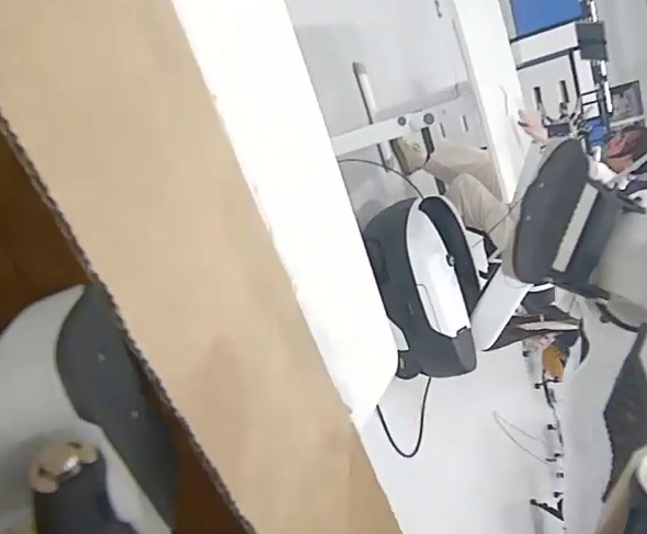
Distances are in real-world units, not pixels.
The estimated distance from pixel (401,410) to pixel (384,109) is 4.8 ft.
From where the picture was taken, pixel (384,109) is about 8.5 ft away.
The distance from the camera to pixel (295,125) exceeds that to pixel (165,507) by 1.6 ft.
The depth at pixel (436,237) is 6.5 ft.
